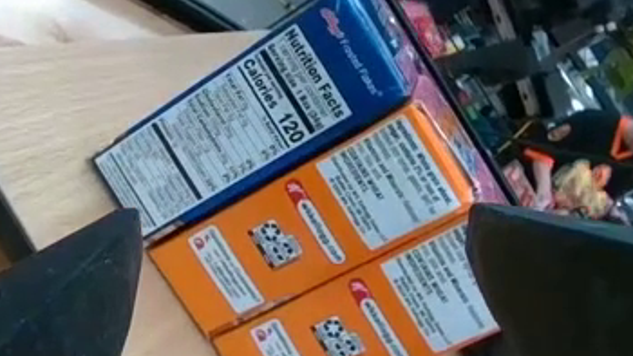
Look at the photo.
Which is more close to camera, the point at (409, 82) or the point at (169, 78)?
the point at (409, 82)

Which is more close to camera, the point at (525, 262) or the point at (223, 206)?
the point at (525, 262)

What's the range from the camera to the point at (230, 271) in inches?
8.9 inches

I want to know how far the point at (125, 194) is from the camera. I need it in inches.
8.7 inches

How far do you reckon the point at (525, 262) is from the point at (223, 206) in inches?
5.6 inches

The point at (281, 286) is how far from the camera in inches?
8.8 inches

